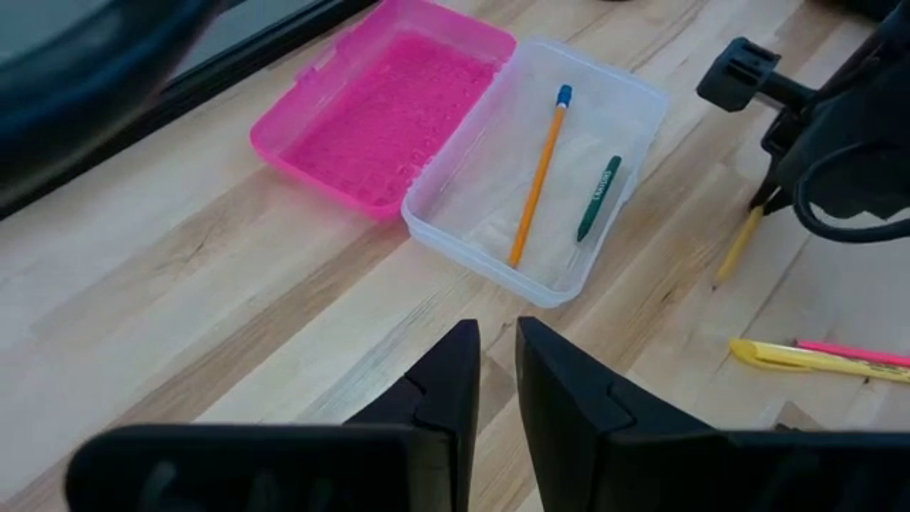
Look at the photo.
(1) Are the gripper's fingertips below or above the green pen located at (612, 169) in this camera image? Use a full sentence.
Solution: In the camera image, the gripper's fingertips are below the green pen located at (612, 169).
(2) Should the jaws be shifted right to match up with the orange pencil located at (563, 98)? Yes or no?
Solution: yes
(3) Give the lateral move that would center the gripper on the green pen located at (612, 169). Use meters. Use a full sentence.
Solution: To be in line with the green pen located at (612, 169), the fingertips should slide 0.112 m to the right.
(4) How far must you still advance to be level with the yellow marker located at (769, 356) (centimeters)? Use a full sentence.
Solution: Only counting the approach direction, the yellow marker located at (769, 356) is forward of the fingertip plane by 16.8 cm.
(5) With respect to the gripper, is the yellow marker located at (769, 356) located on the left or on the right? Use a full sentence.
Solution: In this image, the yellow marker located at (769, 356) sits on the gripper's right.
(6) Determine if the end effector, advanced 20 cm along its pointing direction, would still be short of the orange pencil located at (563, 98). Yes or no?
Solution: yes
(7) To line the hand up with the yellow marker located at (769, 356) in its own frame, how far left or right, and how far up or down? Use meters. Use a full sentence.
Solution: To line the gripper up with the yellow marker located at (769, 356) in its own frame, it should move 0.197 m to the right and 0.108 m down.
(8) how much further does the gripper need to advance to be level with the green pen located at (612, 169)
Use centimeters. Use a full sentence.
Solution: Depth-wise, along the approach, the green pen located at (612, 169) lies in front of the fingers by 27.6 cm.
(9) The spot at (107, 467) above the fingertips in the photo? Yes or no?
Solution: No.
